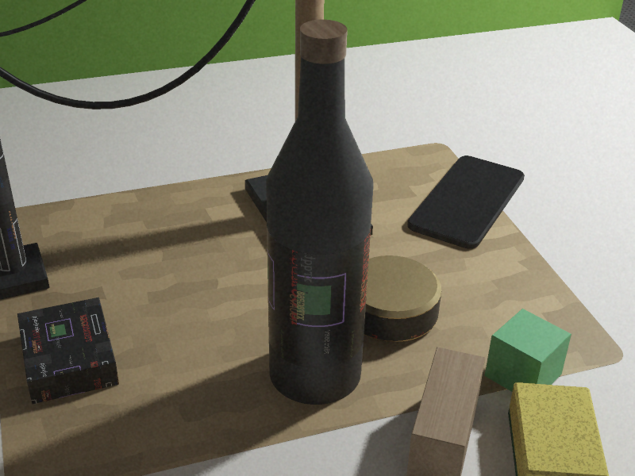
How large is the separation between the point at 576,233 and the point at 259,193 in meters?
0.323

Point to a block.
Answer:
(527, 351)

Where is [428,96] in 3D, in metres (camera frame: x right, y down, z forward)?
(0.139, -0.178, 1.160)

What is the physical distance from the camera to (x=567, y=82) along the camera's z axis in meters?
1.198

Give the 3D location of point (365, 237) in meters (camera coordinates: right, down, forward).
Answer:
(0.034, 0.000, 0.659)

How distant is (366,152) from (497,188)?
0.159 meters

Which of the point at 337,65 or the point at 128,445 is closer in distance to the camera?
the point at 337,65

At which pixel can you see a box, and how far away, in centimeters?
[67, 350], 73.8 centimeters

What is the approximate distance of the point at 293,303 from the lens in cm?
67.5

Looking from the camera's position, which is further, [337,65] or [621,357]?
[621,357]

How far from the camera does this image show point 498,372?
747 millimetres

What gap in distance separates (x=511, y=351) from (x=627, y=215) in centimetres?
30.5

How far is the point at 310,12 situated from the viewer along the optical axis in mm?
805

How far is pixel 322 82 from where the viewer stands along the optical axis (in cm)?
59.0

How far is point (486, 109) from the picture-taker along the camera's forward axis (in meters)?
1.134

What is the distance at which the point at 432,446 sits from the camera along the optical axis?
2.105ft

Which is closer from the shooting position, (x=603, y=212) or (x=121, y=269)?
(x=121, y=269)

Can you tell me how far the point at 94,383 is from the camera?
73.5 centimetres

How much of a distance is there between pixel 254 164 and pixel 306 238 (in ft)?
1.309
